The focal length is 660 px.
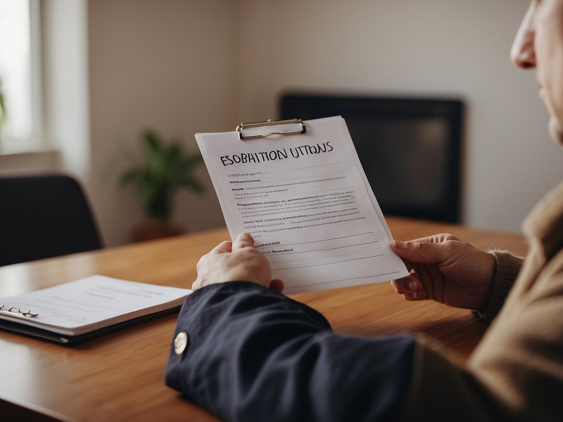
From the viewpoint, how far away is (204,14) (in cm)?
455

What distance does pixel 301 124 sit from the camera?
43.1 inches

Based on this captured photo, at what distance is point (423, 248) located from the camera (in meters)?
1.07

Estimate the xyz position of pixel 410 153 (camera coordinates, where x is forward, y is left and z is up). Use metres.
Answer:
(4.08, -0.80, 0.35)

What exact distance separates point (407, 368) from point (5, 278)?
40.1 inches

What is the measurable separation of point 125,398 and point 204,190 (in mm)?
3443

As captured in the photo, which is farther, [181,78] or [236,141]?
[181,78]

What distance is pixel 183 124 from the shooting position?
14.7 ft

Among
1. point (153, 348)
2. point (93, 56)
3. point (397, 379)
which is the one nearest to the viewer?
point (397, 379)

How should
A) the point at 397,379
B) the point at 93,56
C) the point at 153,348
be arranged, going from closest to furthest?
the point at 397,379 < the point at 153,348 < the point at 93,56

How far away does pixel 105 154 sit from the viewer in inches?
158

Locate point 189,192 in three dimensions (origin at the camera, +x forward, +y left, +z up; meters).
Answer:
(4.59, 0.64, 0.13)

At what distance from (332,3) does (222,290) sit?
388 cm

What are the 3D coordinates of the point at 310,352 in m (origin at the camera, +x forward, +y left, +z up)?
(0.71, -0.03, -0.15)

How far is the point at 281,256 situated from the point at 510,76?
3.15 metres

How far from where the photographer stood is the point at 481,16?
3.81 m

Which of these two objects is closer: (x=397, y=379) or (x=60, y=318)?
(x=397, y=379)

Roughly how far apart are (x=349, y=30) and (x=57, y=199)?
292 centimetres

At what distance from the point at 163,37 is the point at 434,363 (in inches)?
156

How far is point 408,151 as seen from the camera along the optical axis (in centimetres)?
409

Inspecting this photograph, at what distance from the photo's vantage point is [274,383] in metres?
0.70

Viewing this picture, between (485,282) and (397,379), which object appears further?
(485,282)

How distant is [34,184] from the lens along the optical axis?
1864 mm
